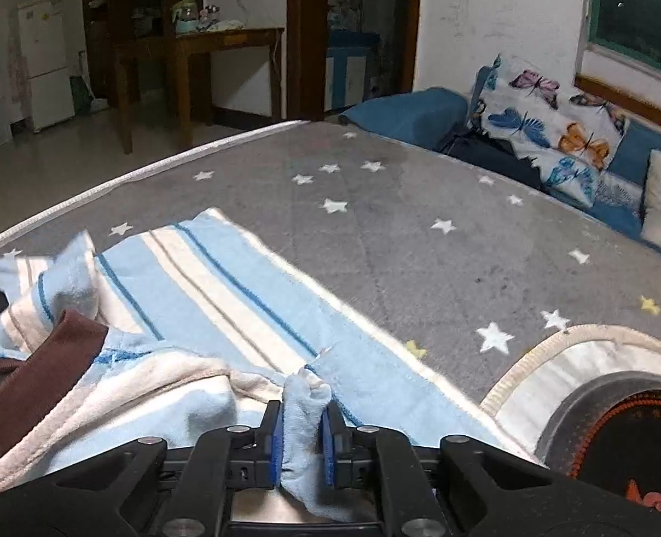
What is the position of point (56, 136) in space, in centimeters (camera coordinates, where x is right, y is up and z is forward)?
(-255.0, 133.7, 310.6)

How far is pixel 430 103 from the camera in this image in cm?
142.0

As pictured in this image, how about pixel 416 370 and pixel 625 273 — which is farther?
pixel 625 273

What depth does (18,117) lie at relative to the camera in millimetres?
3190

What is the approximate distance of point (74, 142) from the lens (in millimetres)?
2851

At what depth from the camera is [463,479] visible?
6.7 cm

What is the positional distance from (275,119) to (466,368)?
8.614 ft

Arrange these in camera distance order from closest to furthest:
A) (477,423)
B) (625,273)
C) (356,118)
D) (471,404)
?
(477,423)
(471,404)
(625,273)
(356,118)

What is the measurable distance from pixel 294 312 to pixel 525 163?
1318 millimetres

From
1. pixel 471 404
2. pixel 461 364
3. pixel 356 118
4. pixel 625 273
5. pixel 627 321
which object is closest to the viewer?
pixel 471 404

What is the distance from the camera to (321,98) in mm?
2627

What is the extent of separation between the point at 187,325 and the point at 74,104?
4.637m

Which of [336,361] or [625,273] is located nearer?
[336,361]

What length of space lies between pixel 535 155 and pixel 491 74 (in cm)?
40.9

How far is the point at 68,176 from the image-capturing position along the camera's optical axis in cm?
219.6

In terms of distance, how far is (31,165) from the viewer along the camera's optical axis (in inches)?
97.24

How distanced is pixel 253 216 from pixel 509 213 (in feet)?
0.852

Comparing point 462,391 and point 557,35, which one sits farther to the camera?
point 557,35

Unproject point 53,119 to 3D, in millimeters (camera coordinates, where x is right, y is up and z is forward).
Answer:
(-2852, 1672, 3395)

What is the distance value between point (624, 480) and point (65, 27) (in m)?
5.020

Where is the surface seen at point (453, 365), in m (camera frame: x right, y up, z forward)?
(0.072, -0.055, 0.226)

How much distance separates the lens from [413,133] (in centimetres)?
126.9

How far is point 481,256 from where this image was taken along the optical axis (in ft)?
1.066
